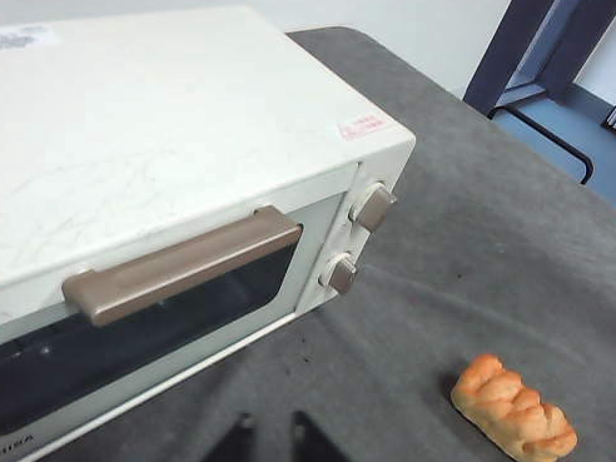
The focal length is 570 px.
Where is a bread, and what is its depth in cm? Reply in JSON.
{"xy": [515, 410], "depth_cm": 48.2}
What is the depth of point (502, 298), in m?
0.651
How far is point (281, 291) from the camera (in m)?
0.464
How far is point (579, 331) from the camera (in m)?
0.648
